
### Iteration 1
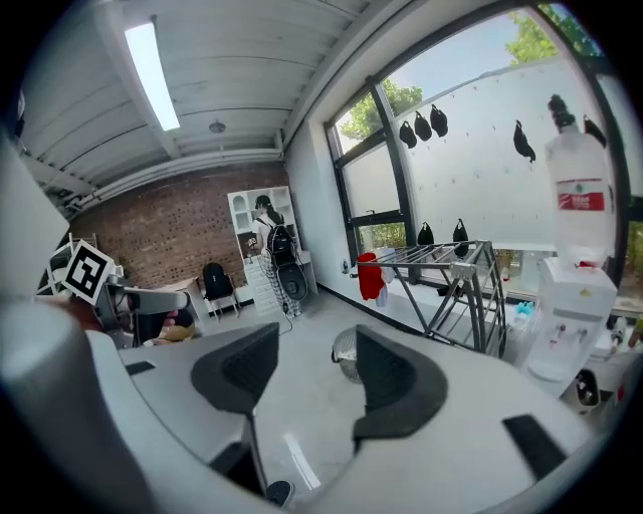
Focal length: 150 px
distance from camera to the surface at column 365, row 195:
1.7 metres
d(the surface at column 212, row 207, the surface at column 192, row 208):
0.3 metres
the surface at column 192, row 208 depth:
2.0 metres

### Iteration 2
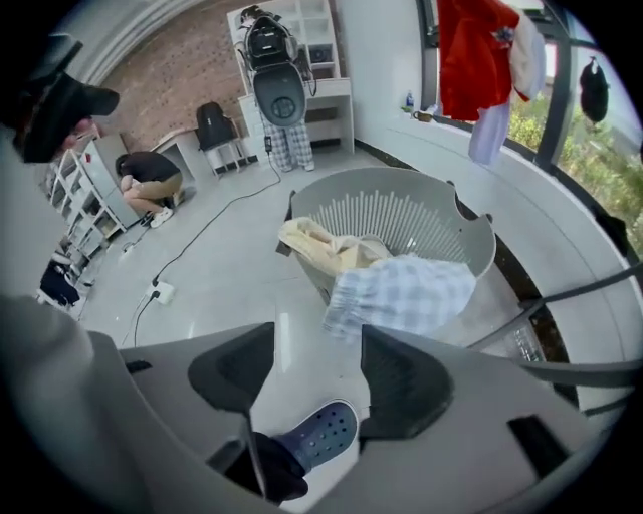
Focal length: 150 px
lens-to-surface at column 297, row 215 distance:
0.3 metres

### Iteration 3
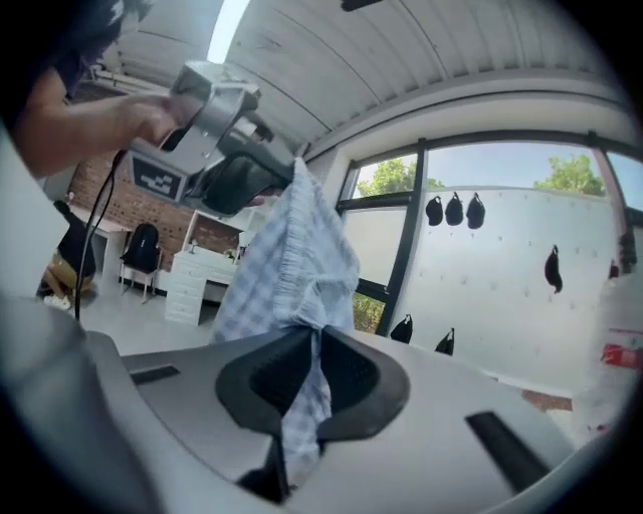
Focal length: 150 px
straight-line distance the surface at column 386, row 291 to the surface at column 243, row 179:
1.1 metres
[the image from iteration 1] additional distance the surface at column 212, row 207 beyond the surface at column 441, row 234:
1.1 metres

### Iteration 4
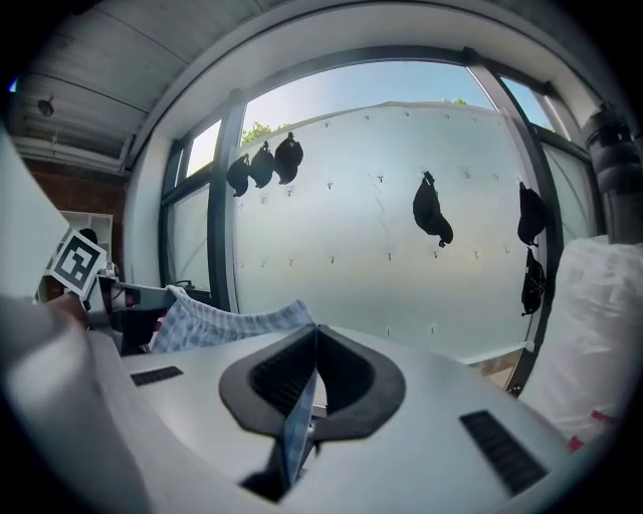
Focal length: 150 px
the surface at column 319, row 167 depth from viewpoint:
0.6 metres
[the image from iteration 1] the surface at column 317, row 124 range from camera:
1.8 metres
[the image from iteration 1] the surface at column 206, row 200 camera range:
2.1 metres
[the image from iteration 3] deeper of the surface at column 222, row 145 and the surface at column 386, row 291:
the surface at column 386, row 291
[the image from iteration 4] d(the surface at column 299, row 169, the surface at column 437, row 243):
0.7 metres
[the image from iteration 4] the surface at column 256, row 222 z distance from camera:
0.7 metres
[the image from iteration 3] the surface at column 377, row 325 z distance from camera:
1.1 metres
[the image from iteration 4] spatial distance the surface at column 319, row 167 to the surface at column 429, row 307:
0.7 metres
